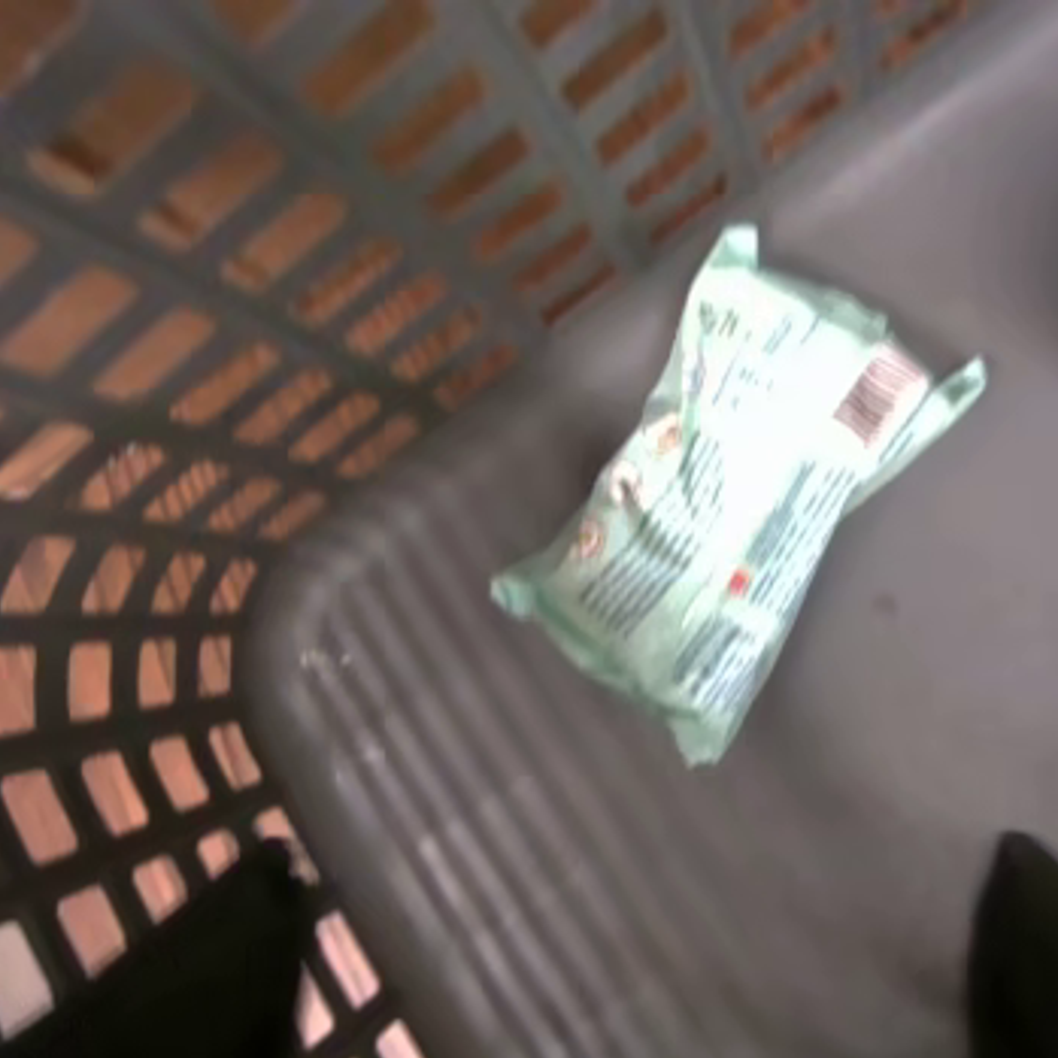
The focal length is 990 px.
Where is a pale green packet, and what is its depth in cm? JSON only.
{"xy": [798, 410], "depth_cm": 25.1}
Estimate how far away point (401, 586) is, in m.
0.31
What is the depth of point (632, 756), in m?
0.29
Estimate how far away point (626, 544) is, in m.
0.26
